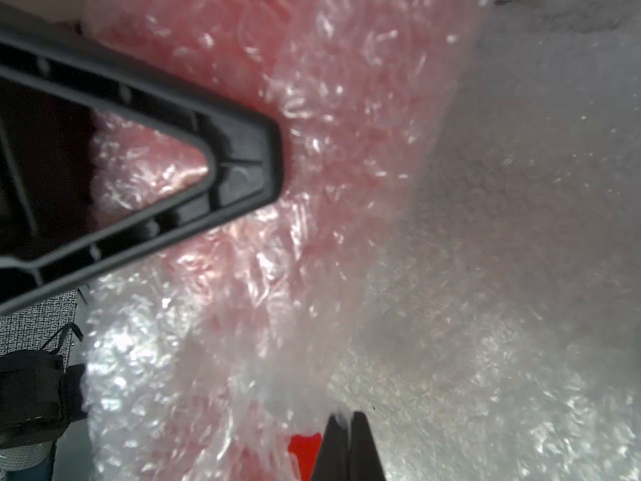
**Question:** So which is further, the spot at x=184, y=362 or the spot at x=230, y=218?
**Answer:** The spot at x=184, y=362.

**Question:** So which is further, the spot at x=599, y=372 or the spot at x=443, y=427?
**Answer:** The spot at x=443, y=427.

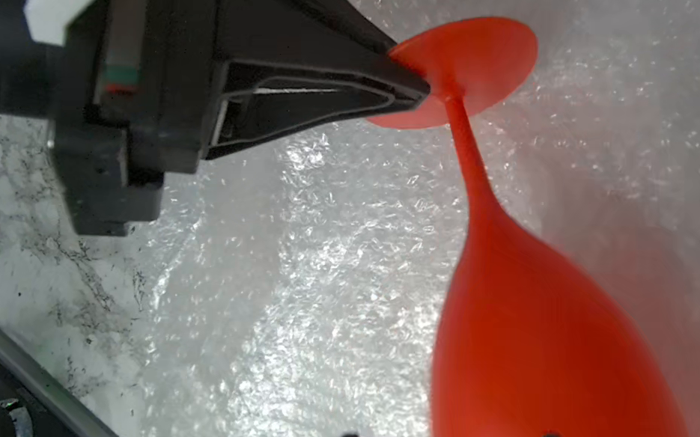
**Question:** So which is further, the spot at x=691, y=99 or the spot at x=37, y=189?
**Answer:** The spot at x=37, y=189.

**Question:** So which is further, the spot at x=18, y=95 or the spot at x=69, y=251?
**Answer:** The spot at x=69, y=251.

